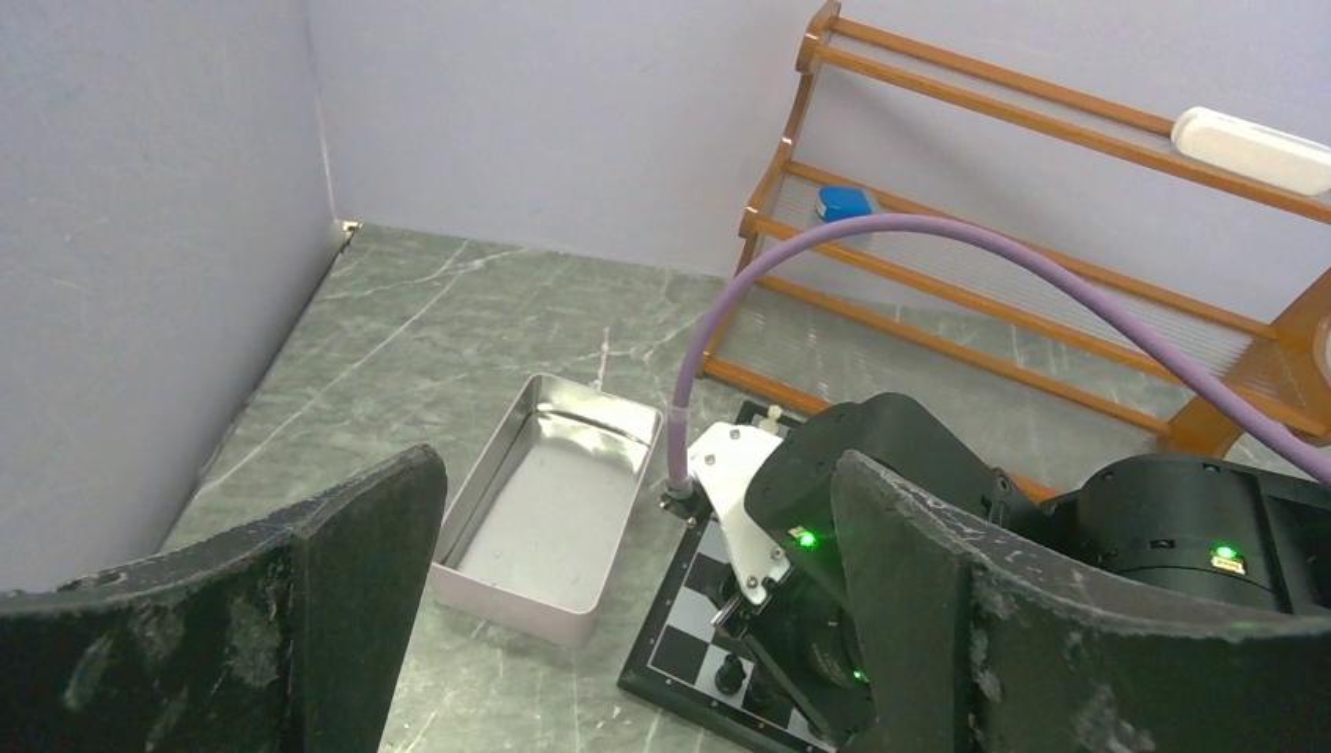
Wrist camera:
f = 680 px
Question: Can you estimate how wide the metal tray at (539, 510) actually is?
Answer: 124 millimeters

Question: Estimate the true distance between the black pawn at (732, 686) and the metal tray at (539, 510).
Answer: 193 millimeters

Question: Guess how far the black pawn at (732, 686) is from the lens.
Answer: 430 millimeters

